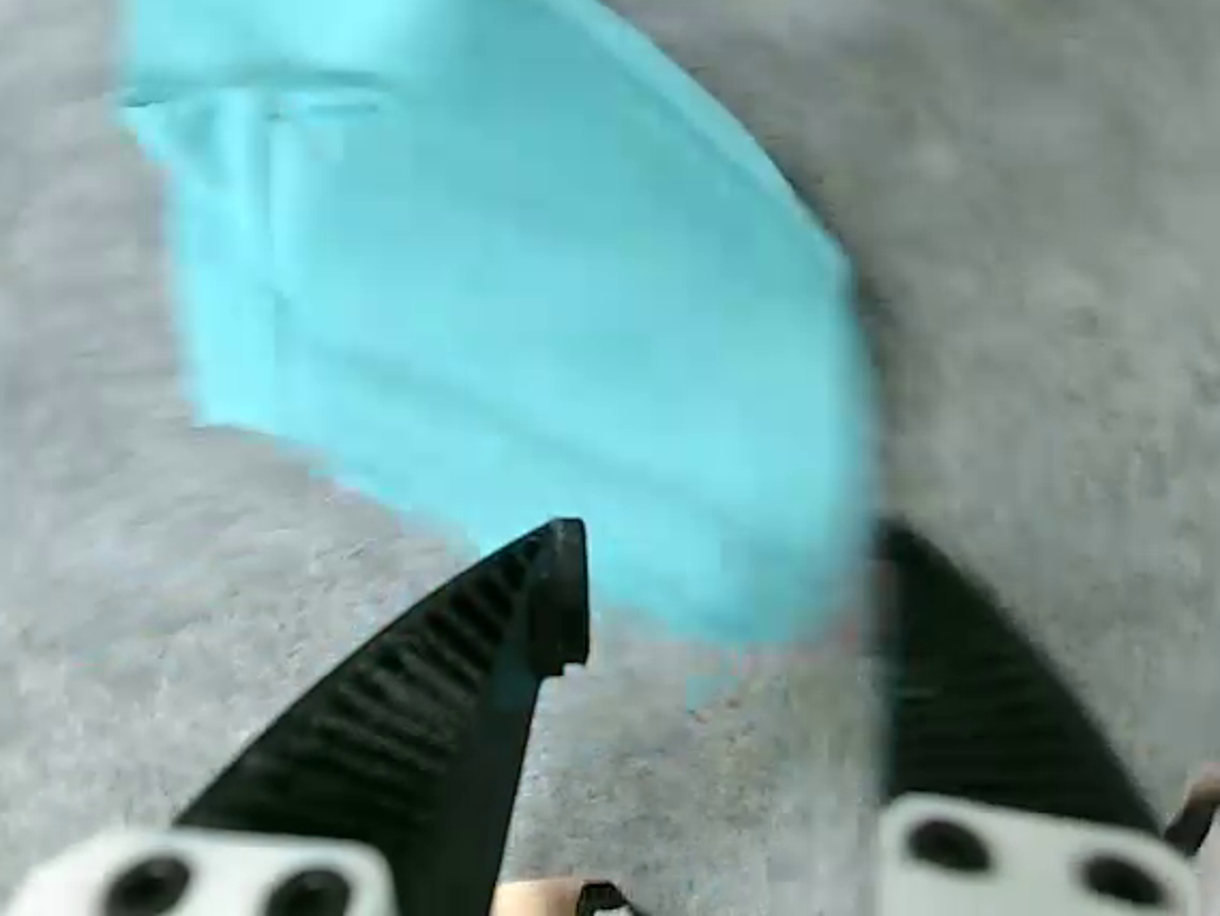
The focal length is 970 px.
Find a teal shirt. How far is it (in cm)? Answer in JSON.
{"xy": [504, 316], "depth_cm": 22.8}
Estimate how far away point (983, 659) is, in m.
0.099
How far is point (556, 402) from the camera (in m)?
0.234
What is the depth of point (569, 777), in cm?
26.4
